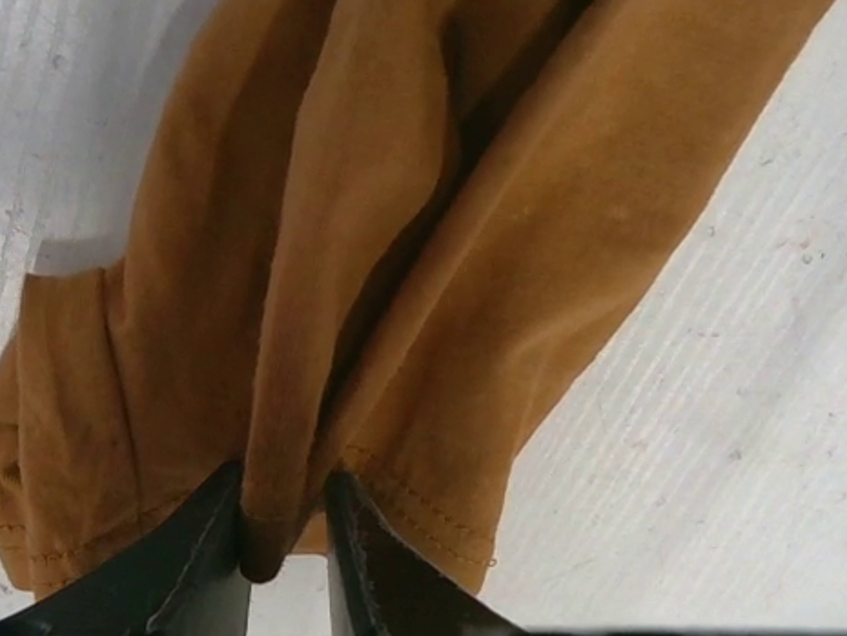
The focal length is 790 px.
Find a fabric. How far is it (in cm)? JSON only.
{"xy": [461, 115], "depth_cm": 13.2}
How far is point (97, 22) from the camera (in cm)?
12.5
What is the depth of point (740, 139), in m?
0.142
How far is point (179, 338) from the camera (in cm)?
13.8
